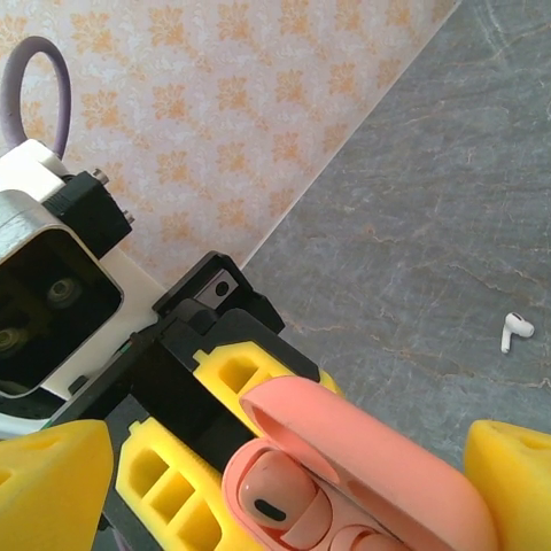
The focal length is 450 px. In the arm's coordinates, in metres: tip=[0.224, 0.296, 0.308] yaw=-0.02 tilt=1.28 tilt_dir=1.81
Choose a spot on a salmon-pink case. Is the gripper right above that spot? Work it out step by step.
Salmon-pink case: pixel (385, 484)
Where the gripper would land: (287, 440)
Gap right in the image ≈ 0.019 m
Gap up in the image ≈ -0.012 m
Image right, in the arm's axes = (cos(yaw), sin(yaw)) = (cos(-0.02), sin(-0.02)) = (1.000, -0.020)
Image up, in the arm's axes = (-sin(yaw), cos(yaw)) = (0.020, 1.000)
Move = gap right · image right + gap up · image up = 0.019 · (1.000, -0.020) + (-0.012) · (0.020, 1.000) = (0.019, -0.012) m
New position = tip + move = (0.224, 0.296) + (0.019, -0.012) = (0.243, 0.284) m
Length of the move = √(0.019² + (-0.012)²) = 0.022 m
Lined up (within 0.02 m)? 0.022 ≥ 0.02, so no
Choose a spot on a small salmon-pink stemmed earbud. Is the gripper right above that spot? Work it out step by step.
Small salmon-pink stemmed earbud: pixel (279, 496)
Where the gripper would land: (287, 440)
Gap right in the image ≈ -0.009 m
Gap up in the image ≈ -0.007 m
Image right, in the arm's axes = (cos(yaw), sin(yaw)) = (cos(-0.02), sin(-0.02)) = (1.000, -0.020)
Image up, in the arm's axes = (-sin(yaw), cos(yaw)) = (0.020, 1.000)
Move = gap right · image right + gap up · image up = -0.009 · (1.000, -0.020) + (-0.007) · (0.020, 1.000) = (-0.009, -0.007) m
New position = tip + move = (0.224, 0.296) + (-0.009, -0.007) = (0.215, 0.289) m
Length of the move = √((-0.009)² + (-0.007)²) = 0.011 m
Lined up (within 0.02 m)? 0.011 < 0.02, so yes
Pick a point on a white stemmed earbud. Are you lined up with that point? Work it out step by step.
White stemmed earbud: pixel (514, 324)
Where the gripper would land: (287, 440)
Gap right in the image ≈ 0.009 m
Gap up in the image ≈ 0.174 m
Image right, in the arm's axes = (cos(yaw), sin(yaw)) = (cos(-0.02), sin(-0.02)) = (1.000, -0.020)
Image up, in the arm's axes = (-sin(yaw), cos(yaw)) = (0.020, 1.000)
Move = gap right · image right + gap up · image up = 0.009 · (1.000, -0.020) + 0.174 · (0.020, 1.000) = (0.012, 0.174) m
New position = tip + move = (0.224, 0.296) + (0.012, 0.174) = (0.236, 0.470) m
Length of the move = √(0.012² + 0.174²) = 0.174 m
Lined up (within 0.02 m)? 0.174 ≥ 0.02, so no
